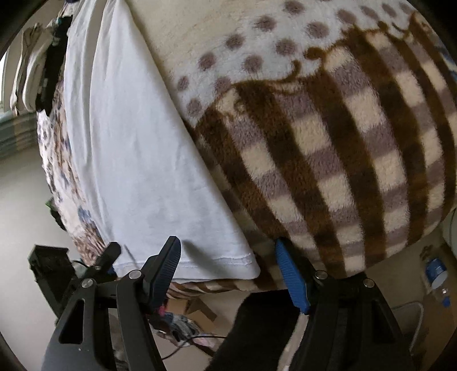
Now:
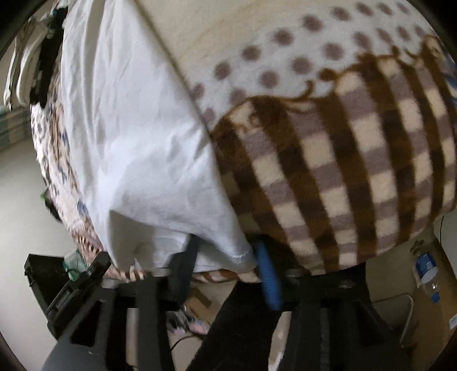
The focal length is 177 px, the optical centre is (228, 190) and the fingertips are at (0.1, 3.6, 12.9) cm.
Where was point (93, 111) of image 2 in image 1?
[90, 116]
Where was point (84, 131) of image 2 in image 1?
[82, 136]
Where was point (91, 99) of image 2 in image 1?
[89, 104]
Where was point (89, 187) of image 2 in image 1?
[88, 192]
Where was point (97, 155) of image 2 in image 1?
[94, 158]
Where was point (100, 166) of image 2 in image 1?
[97, 170]
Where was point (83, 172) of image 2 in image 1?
[82, 177]
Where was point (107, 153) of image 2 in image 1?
[102, 156]
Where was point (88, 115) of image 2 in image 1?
[86, 120]
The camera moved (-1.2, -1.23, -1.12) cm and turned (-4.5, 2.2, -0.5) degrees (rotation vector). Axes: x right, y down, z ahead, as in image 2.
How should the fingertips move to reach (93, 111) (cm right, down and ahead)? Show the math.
Match in image 1: (90, 116)
Lens distortion: too large to triangulate
Estimated depth ≈ 13.8 cm
Right of the camera ≈ -14.9 cm
Down from the camera ≈ -8.8 cm
From the fingertips = (right, down, depth) - fingertips = (-14.9, -8.8, 13.8) - (0.1, 3.6, 12.9) = (-15.0, -12.4, 0.9) cm
Is that point where the fingertips would close? no
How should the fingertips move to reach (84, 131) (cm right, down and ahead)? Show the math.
Match in image 1: (82, 136)
Lens distortion: too large to triangulate
Estimated depth ≈ 15.3 cm
Right of the camera ≈ -17.6 cm
Down from the camera ≈ -7.2 cm
From the fingertips = (right, down, depth) - fingertips = (-17.6, -7.2, 15.3) - (0.1, 3.6, 12.9) = (-17.7, -10.8, 2.4) cm
Is that point where the fingertips would close? no
